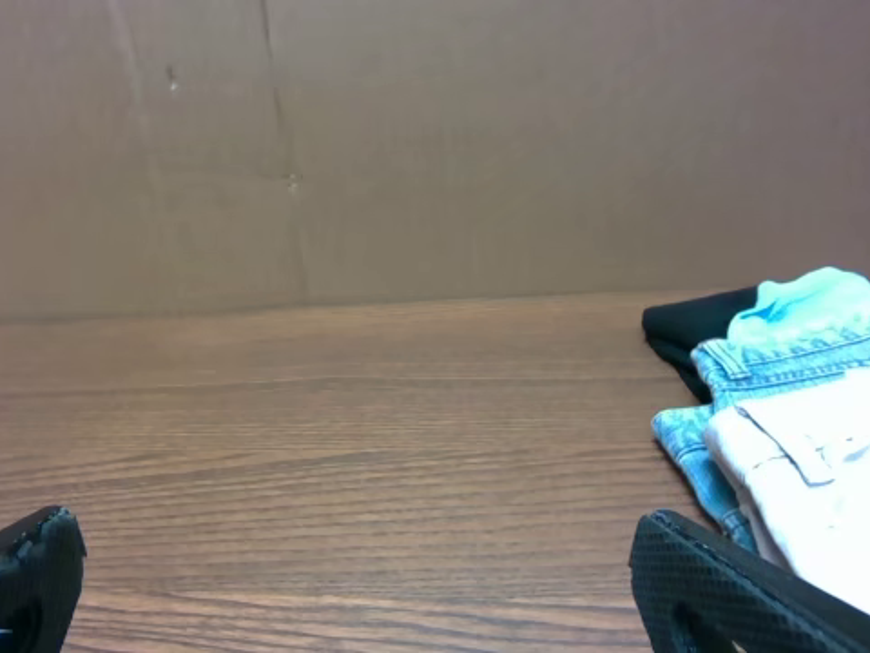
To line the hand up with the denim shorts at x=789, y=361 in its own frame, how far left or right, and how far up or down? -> 26.9cm to the right, 10.1cm down
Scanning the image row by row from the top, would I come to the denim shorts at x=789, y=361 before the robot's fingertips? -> yes
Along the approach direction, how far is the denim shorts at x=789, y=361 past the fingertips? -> 25.1cm
